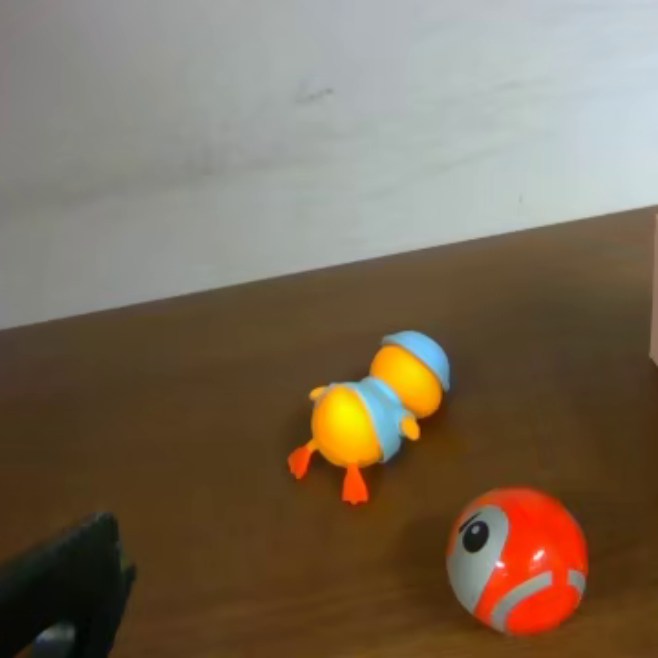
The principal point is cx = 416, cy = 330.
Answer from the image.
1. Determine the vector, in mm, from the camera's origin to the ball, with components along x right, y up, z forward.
(38, -85, 225)
